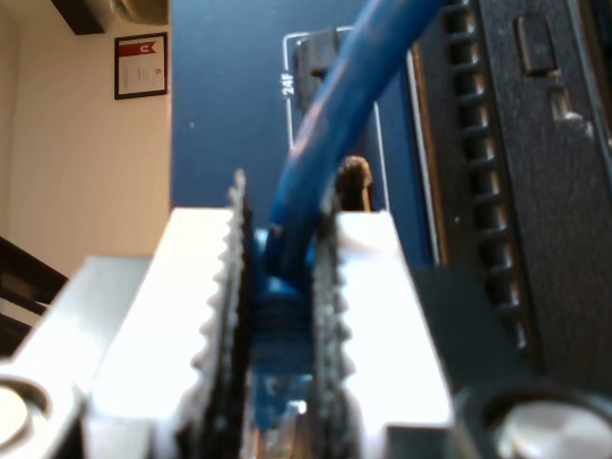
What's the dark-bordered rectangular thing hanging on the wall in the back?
A framed certificate or picture
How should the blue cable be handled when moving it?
Grip it by the connector end and avoid yanking or sharply bending the cable.
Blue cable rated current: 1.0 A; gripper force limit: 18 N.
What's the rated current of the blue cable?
The blue cable is rated for 1.0 A.
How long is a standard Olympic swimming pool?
50 metres
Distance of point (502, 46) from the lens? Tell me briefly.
Estimated at 12.9 cm.
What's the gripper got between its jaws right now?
It's holding the end of a blue cable.
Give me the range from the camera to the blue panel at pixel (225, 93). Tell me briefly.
Roughly 14.7 cm.
